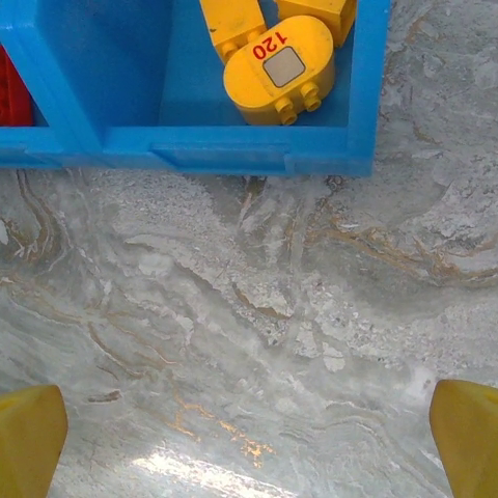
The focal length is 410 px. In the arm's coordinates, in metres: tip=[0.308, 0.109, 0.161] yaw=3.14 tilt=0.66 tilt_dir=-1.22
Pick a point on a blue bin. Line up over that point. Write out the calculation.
Blue bin: pixel (121, 77)
Where the gripper would land: (313, 352)
Error right in the picture: about -0.093 m
Error up in the picture: about 0.155 m
Picture right, in the arm's axes = (cos(yaw), sin(yaw)) = (cos(3.14), sin(3.14)) = (-1.000, 0.002)
Picture up, in the arm's axes = (-sin(yaw), cos(yaw)) = (-0.002, -1.000)
Move = error right * picture right + error up * picture up = -0.093 * (-1.000, 0.002) + 0.155 * (-0.002, -1.000) = (0.093, -0.155) m
New position = tip + move = (0.308, 0.109) + (0.093, -0.155) = (0.401, -0.046) m
Length of the move = sqrt(0.093^2 + (-0.155)^2) = 0.181 m
Already lined up (within 0.02 m)? 0.181 >= 0.02, so no
